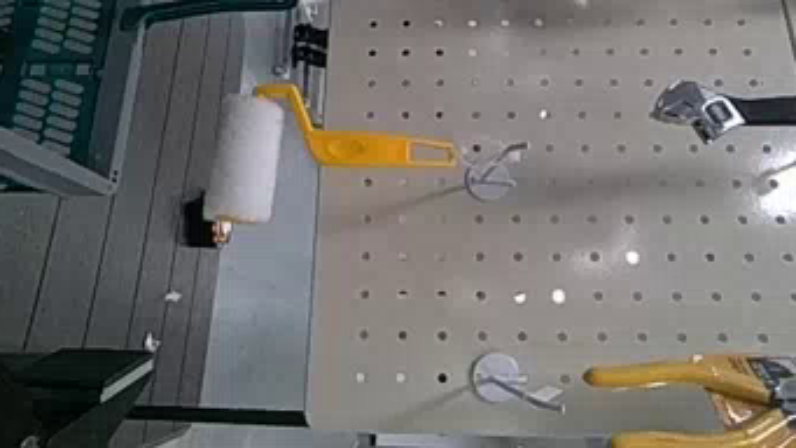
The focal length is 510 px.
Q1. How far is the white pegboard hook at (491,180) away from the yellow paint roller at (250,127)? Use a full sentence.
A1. In the real scene, the white pegboard hook at (491,180) and the yellow paint roller at (250,127) are separated by 188 millimeters, point to point.

